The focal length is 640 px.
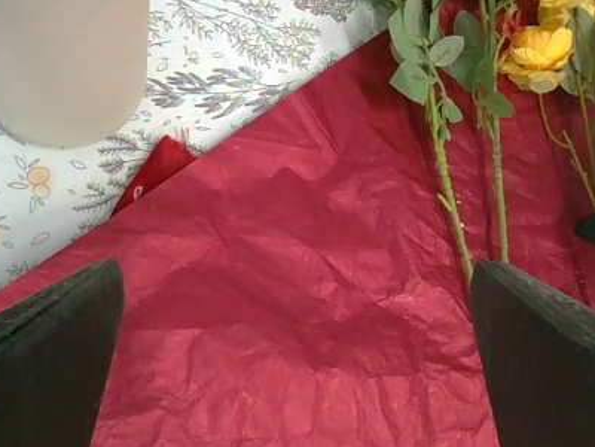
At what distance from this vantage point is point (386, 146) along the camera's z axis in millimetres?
459

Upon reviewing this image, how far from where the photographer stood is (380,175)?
0.452 meters

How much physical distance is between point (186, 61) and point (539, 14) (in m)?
0.263

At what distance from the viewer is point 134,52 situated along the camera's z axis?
334 millimetres

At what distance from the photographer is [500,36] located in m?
0.484

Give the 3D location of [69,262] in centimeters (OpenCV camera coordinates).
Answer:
(-12.7, 2.2, 35.9)

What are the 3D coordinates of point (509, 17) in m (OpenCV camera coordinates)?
(0.168, -0.163, 0.496)

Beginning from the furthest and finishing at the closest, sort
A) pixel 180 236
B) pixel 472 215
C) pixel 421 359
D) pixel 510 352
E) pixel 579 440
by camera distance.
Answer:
pixel 472 215
pixel 421 359
pixel 180 236
pixel 510 352
pixel 579 440

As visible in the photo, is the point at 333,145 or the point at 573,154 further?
the point at 573,154

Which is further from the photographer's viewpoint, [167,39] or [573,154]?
[573,154]

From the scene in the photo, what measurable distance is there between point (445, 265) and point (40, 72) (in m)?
0.289

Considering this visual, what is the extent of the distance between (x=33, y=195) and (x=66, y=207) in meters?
0.020

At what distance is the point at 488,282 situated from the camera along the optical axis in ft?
0.447

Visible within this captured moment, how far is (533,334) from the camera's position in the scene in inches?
4.32

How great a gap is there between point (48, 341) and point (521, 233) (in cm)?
42.1

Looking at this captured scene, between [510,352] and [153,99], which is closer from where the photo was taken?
[510,352]

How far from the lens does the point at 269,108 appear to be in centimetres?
44.3

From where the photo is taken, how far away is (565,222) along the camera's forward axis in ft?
1.601

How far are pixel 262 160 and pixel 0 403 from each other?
1.129 feet

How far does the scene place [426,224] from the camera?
0.453 meters

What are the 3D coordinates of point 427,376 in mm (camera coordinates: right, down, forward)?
(86, 100, 426)

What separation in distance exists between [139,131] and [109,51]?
0.358 ft

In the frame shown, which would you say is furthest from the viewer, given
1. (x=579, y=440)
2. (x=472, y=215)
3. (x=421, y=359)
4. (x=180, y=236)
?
(x=472, y=215)
